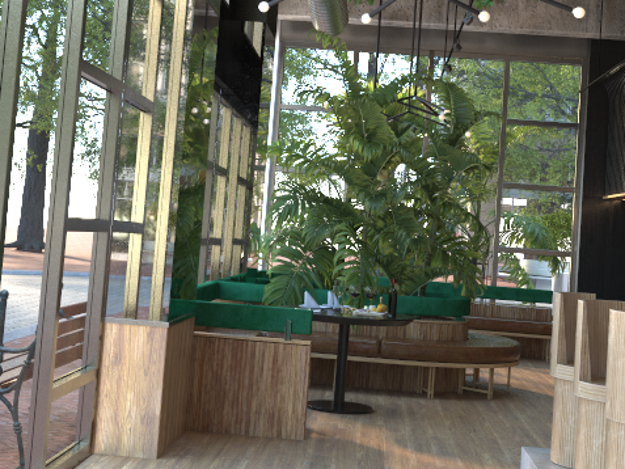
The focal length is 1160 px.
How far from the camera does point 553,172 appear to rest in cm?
1483

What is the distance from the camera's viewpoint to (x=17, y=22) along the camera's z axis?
481 centimetres

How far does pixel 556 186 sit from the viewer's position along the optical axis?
582 inches

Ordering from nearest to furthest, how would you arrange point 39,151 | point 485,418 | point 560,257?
point 39,151 → point 485,418 → point 560,257

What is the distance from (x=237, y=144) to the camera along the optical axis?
1078cm

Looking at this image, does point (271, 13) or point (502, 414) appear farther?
point (271, 13)

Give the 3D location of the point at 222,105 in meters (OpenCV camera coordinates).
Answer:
(-0.85, -1.21, 10.79)

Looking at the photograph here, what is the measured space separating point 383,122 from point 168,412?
4.86 metres

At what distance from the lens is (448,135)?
11.2m

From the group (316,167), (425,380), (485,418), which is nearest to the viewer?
(485,418)

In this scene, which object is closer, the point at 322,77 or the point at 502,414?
the point at 502,414

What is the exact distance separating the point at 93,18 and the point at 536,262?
31.6ft

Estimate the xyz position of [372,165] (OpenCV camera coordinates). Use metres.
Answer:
(0.58, -0.66, 11.15)

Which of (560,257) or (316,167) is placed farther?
(560,257)

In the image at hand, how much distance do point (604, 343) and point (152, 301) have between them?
2.54 meters

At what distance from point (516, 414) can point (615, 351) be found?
4.55 m

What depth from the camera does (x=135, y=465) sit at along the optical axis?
21.5ft

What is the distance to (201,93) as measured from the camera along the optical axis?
24.0 ft

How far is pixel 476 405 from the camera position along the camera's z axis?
10038mm

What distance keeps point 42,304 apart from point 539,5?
9.69 meters

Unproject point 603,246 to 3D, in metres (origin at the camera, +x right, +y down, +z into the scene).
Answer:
(3.60, 0.14, 14.58)

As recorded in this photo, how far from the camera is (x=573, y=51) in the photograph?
14.7 m

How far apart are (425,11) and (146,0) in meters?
7.75
